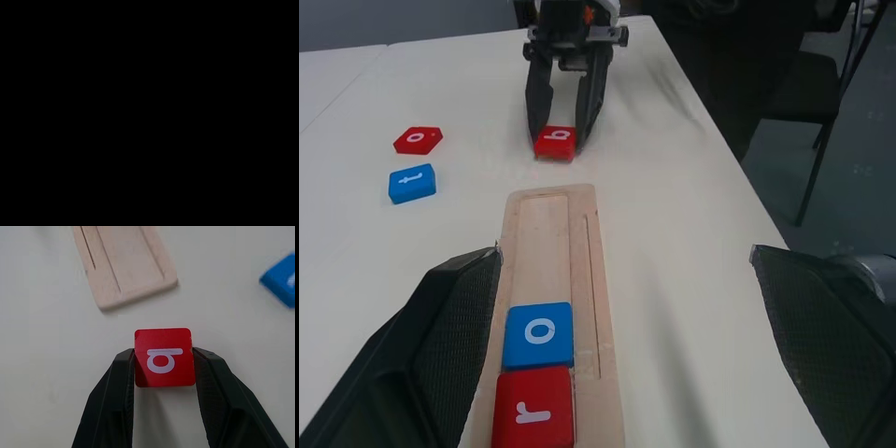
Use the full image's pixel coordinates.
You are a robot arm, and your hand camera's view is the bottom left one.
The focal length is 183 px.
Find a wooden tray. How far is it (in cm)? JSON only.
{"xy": [124, 263], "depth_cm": 13.6}
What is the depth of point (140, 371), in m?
0.094
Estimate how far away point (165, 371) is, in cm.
9.3
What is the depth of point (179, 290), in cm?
12.9
